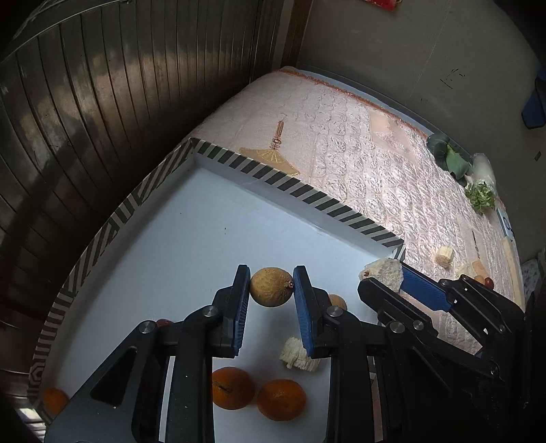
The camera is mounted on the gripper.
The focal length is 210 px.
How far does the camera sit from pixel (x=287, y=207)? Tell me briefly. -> Roughly 7.7 inches.
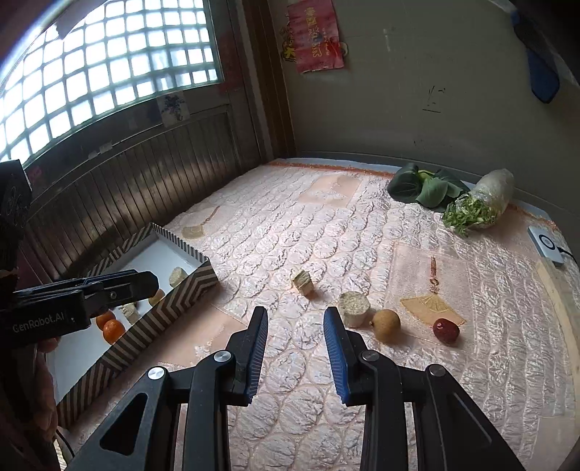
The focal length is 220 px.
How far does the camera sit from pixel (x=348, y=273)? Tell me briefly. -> Roughly 9.8 inches.
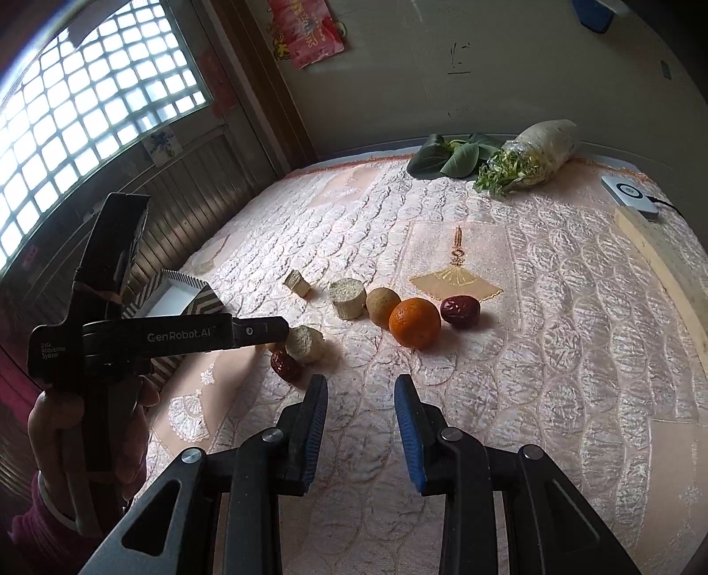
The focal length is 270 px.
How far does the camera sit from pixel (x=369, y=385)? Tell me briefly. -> Roughly 6.8 inches.
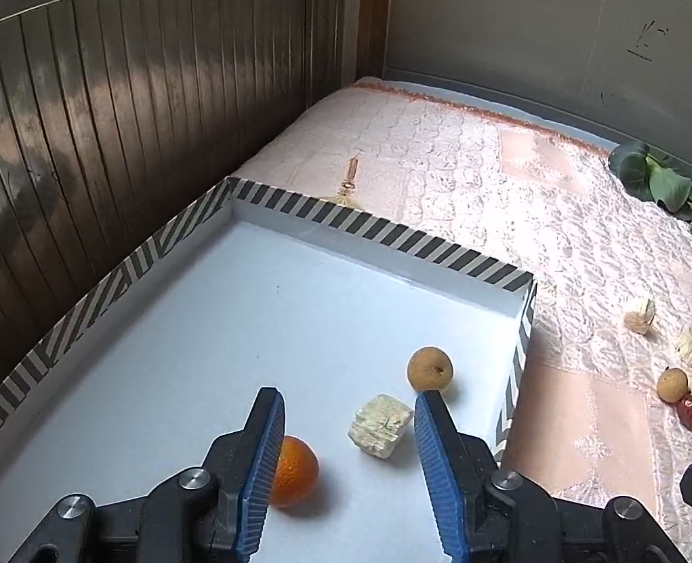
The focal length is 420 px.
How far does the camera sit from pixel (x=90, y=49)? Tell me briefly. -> Roughly 8.7 inches.
